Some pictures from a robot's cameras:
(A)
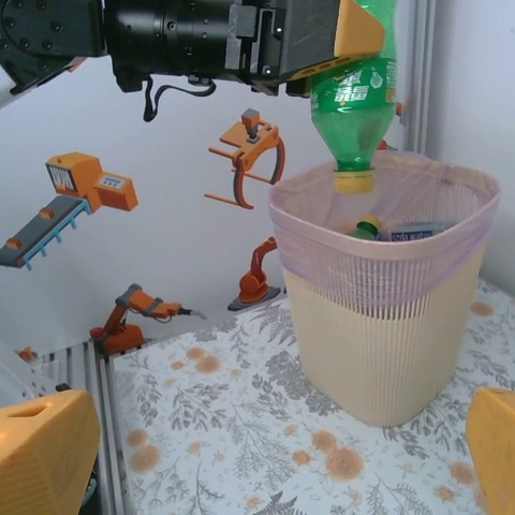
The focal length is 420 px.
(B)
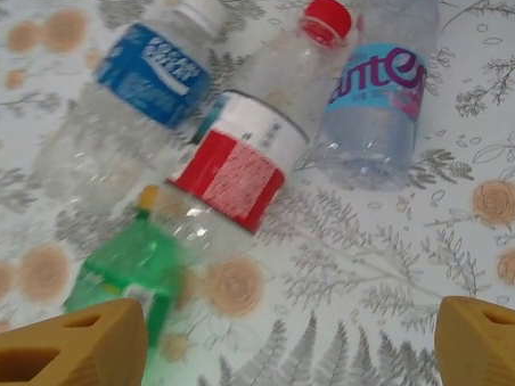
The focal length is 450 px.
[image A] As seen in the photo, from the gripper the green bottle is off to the right.
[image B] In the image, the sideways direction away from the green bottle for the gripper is right.
